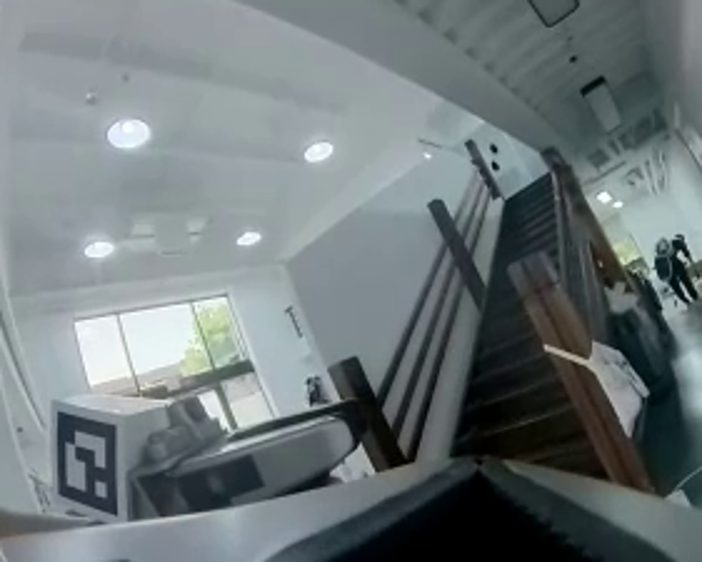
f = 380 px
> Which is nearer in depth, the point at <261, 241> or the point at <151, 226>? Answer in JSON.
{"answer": "point at <151, 226>"}
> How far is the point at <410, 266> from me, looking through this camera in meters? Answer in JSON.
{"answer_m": 3.42}
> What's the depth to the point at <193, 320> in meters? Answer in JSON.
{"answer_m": 8.58}
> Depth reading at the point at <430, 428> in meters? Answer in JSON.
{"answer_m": 2.55}
